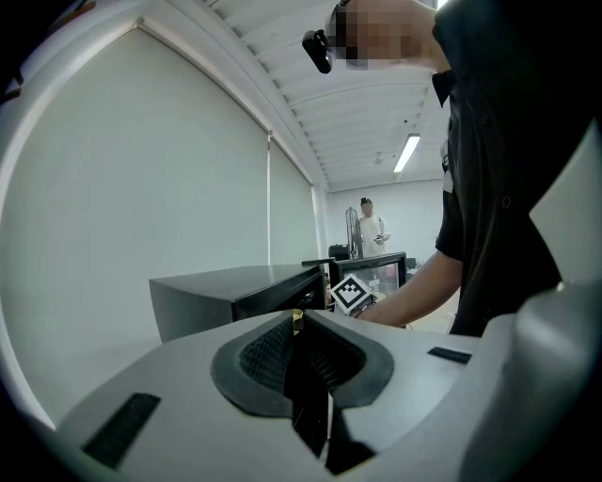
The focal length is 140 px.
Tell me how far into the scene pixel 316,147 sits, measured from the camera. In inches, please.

88.0 inches

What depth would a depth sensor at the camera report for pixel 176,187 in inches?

23.0 inches

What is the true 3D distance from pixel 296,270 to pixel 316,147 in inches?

102.7 inches

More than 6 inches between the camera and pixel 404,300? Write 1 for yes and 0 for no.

1

